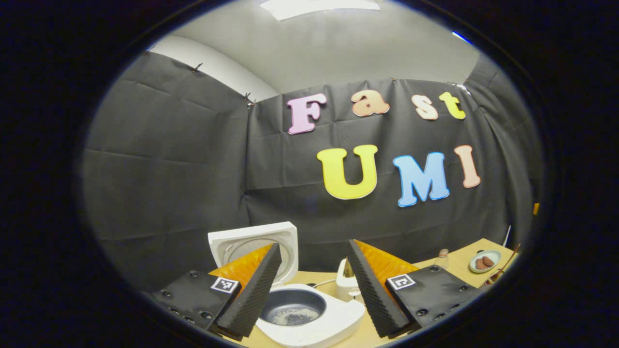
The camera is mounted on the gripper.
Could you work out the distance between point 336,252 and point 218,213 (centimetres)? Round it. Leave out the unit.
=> 73
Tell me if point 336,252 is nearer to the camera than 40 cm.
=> no
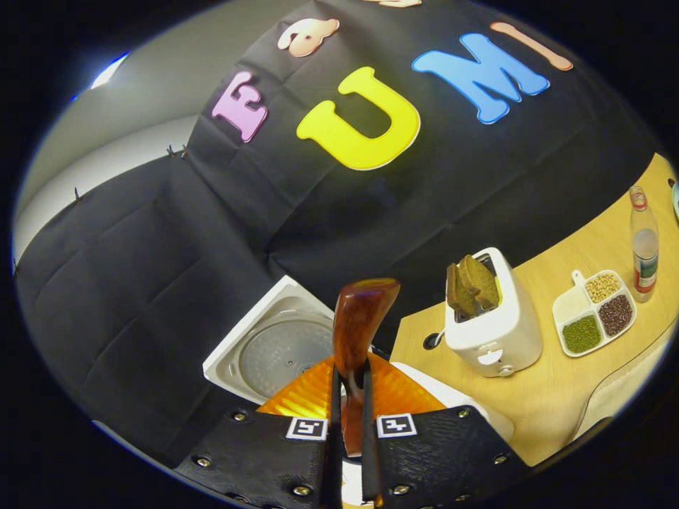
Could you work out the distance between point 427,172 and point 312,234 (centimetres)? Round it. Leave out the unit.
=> 46
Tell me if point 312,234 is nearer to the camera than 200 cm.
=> yes
